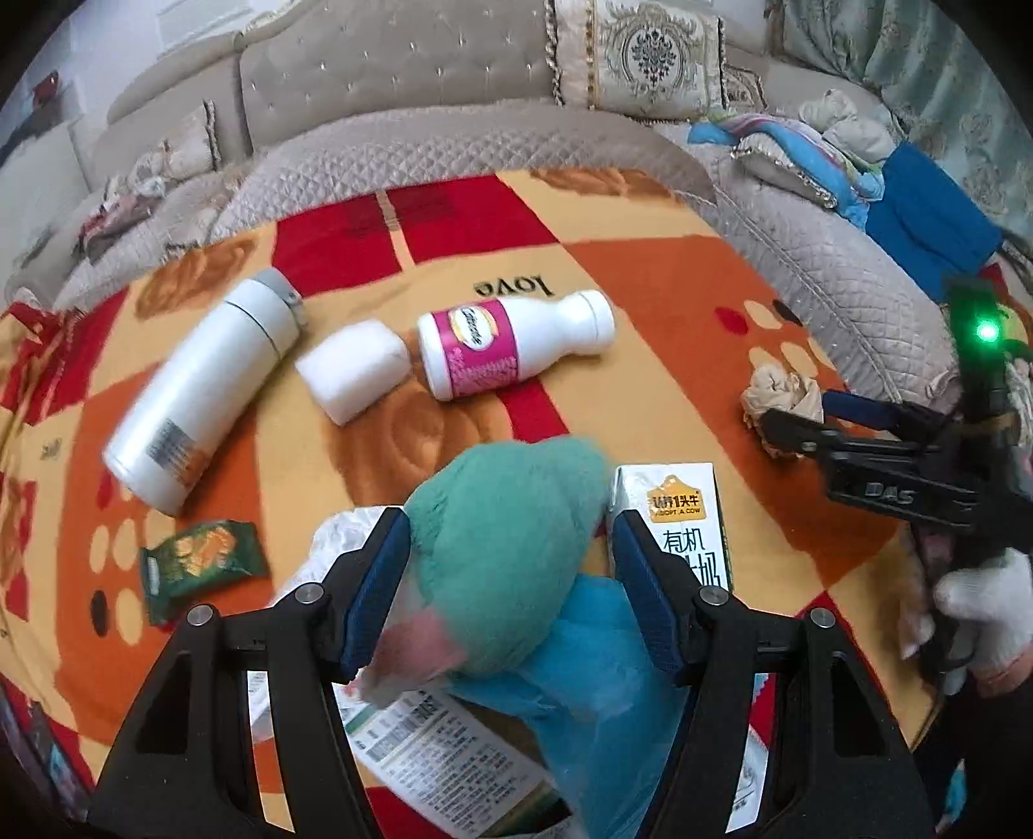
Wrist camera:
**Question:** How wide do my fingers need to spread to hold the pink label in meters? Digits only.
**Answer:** 0.037

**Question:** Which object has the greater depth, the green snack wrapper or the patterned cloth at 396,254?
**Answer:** patterned cloth

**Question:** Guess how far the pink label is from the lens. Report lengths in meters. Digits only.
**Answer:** 0.197

